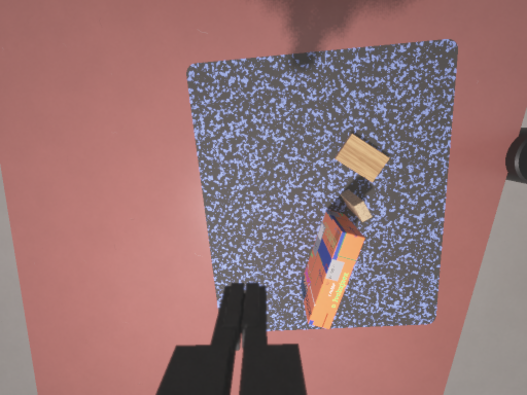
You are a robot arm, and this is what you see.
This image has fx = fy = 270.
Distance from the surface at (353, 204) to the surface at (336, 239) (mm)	57
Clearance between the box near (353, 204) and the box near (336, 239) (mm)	13
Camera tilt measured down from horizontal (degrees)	76
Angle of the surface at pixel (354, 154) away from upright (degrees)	90
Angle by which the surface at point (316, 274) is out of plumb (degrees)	0
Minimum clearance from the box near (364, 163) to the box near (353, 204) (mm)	30
